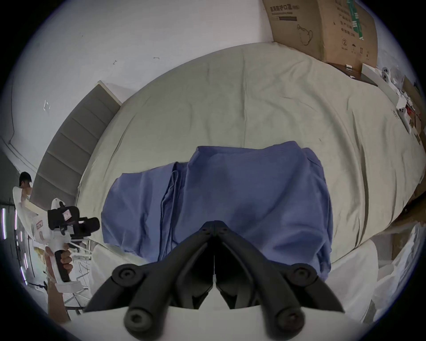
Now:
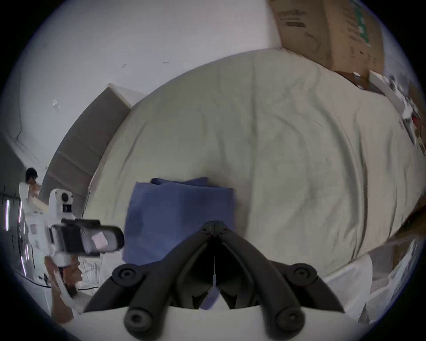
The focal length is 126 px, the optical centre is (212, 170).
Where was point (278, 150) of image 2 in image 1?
[268, 132]
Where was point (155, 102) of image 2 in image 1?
[144, 97]
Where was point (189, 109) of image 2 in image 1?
[176, 100]
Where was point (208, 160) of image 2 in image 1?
[194, 146]
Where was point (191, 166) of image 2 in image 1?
[177, 153]
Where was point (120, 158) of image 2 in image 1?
[108, 153]
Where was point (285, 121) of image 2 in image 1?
[274, 104]
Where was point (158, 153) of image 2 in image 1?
[144, 144]
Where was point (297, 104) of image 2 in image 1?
[287, 90]
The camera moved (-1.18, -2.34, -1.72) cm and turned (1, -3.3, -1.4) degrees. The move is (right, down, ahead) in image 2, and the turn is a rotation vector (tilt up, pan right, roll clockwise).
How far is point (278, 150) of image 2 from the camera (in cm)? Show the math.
In image 1: (268, 132)
Lens distortion: too large to triangulate
Depth by eye ≈ 21.2 cm
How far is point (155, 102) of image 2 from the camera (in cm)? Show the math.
In image 1: (144, 97)
Lens distortion: too large to triangulate
Depth by eye ≈ 66.5 cm
